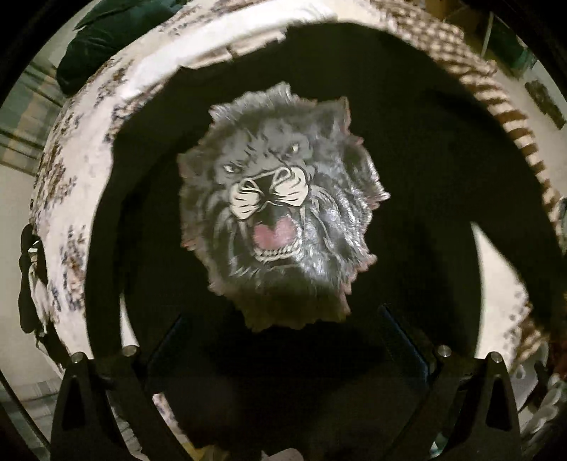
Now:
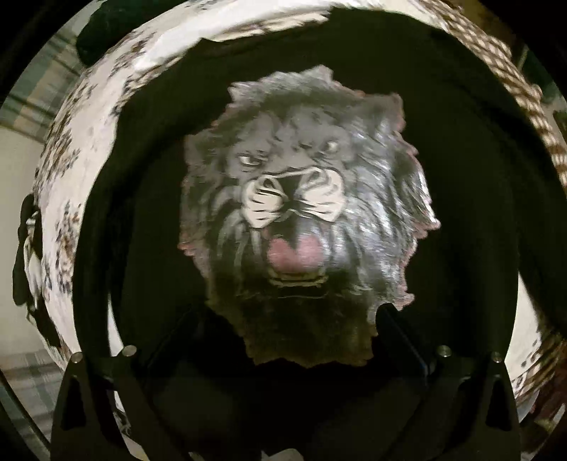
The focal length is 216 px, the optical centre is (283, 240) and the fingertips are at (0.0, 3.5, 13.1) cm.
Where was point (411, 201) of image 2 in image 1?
[362, 181]
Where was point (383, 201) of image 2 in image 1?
[339, 185]
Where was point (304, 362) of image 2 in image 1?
[295, 325]
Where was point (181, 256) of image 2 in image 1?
[185, 251]
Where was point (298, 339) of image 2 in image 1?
[285, 304]
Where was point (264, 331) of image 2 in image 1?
[258, 300]
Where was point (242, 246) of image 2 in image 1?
[233, 235]
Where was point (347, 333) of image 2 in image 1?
[324, 294]
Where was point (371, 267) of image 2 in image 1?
[335, 237]
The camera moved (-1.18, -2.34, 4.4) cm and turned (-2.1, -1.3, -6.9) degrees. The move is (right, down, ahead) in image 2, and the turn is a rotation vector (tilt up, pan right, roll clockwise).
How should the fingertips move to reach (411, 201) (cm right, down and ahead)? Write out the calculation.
In image 1: (362, 181)
Lens distortion: too large to triangulate
Depth ≈ 13.9 cm
Right of the camera ≈ 9.5 cm
Down from the camera ≈ -2.9 cm
Offset = (right, down, depth) - fingertips = (9.5, -2.9, 13.9) - (0.0, 3.5, 13.1) = (9.5, -6.4, 0.8) cm
Between the fingers? no
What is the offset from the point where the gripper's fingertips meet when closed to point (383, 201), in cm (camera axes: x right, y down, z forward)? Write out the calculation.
In image 1: (339, 185)
Lens distortion: too large to triangulate
Depth ≈ 14.6 cm
Right of the camera ≈ 7.4 cm
Down from the camera ≈ -2.9 cm
Offset = (right, down, depth) - fingertips = (7.4, -2.9, 14.6) - (0.0, 3.5, 13.1) = (7.4, -6.4, 1.5) cm
Between the fingers? no
